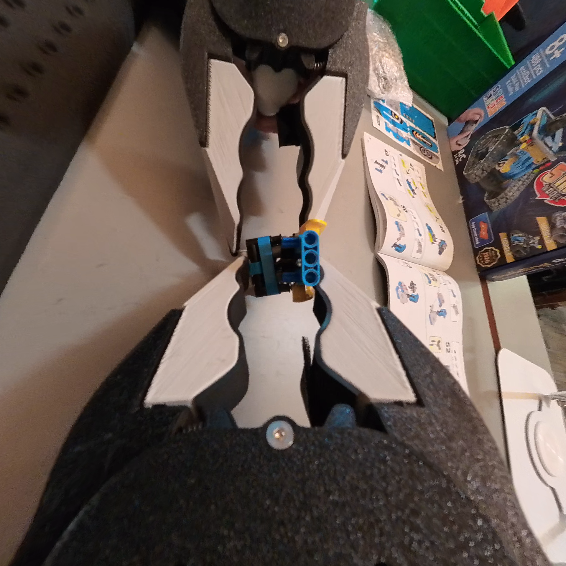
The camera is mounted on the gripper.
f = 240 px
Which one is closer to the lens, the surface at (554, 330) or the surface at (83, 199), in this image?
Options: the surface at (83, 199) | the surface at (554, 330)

the surface at (83, 199)

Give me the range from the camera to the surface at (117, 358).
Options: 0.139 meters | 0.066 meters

0.139 meters

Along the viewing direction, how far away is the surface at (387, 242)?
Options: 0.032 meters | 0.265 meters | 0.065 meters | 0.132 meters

0.265 meters

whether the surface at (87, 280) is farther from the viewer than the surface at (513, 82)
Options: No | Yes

No

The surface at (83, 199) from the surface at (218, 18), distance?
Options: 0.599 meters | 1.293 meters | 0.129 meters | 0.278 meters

0.129 meters

